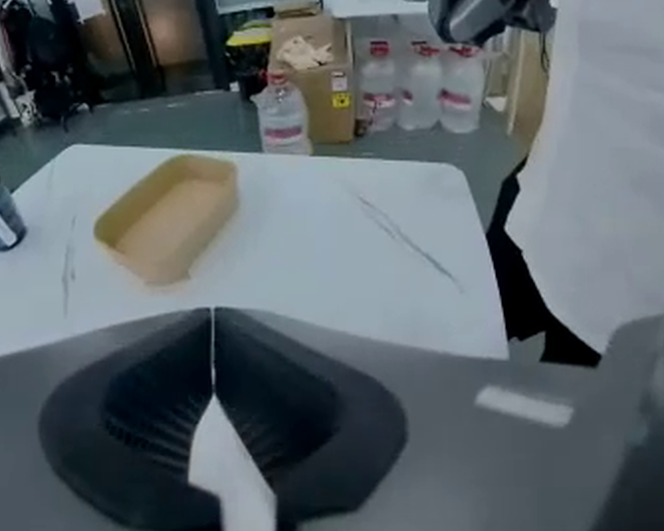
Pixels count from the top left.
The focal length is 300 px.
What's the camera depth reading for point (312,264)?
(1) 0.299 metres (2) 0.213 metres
1
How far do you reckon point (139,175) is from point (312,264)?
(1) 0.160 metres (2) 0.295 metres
2
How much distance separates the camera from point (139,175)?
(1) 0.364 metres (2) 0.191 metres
1
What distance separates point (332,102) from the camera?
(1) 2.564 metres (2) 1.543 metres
2
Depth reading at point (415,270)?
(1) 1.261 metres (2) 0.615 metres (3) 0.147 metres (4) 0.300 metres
4
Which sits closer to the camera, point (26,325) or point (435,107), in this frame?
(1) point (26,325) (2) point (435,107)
1
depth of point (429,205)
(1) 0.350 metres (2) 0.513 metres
1
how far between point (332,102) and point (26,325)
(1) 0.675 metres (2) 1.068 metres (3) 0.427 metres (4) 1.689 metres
4
